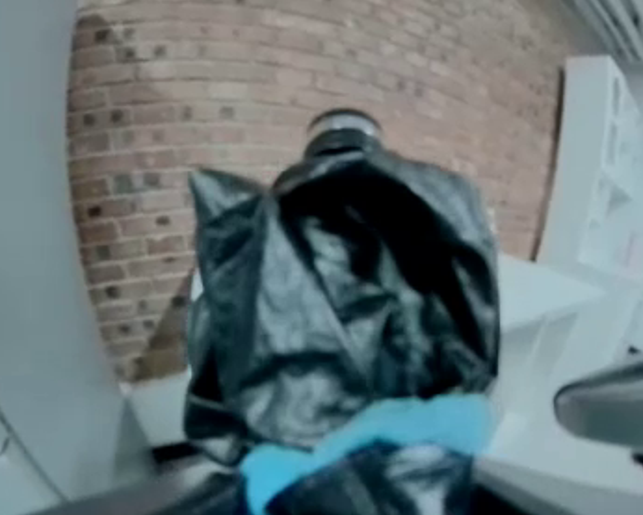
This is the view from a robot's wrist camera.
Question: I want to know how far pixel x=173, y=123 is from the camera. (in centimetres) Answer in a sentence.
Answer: The depth of pixel x=173, y=123 is 70.2 centimeters.

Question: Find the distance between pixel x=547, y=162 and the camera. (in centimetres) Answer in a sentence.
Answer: The camera is separated from pixel x=547, y=162 by 132.2 centimeters.

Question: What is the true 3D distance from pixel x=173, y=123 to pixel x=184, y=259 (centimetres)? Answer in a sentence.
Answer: Pixel x=184, y=259 lies at a distance from pixel x=173, y=123 of about 36.9 centimeters.

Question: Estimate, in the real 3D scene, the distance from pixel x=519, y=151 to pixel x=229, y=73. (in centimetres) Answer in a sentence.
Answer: The actual distance between pixel x=519, y=151 and pixel x=229, y=73 is close to 130.5 centimeters.

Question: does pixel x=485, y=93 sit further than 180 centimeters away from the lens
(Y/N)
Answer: N

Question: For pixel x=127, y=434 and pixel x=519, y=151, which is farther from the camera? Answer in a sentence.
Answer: Looking at pixel x=127, y=434 and pixel x=519, y=151, the one further back is pixel x=519, y=151.

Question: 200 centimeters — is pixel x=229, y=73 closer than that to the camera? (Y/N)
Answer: Y

